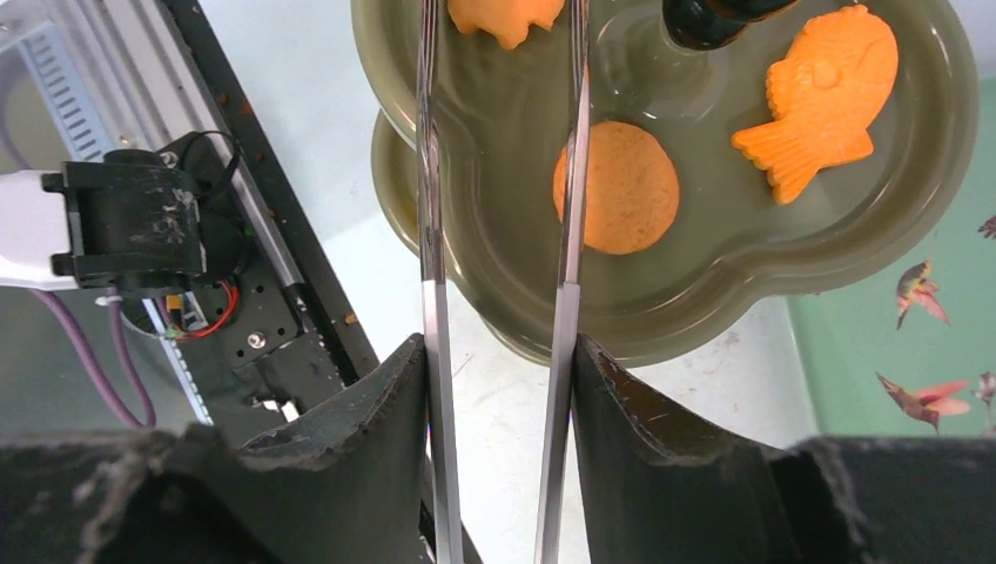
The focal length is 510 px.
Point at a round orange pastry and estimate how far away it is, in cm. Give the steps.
Pixel: (631, 194)
Endpoints: (629, 252), (635, 127)
Size in pixels = sqrt((635 - 629)**2 + (252 - 127)**2) = 125 px
Physical size ~ 4.1 cm
Distance = focal length * physical size / size in pixels = 510 * 4.1 / 125 = 16.7 cm
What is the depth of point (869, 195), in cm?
16.5
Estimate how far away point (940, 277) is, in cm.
39.7
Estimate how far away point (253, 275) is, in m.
0.43
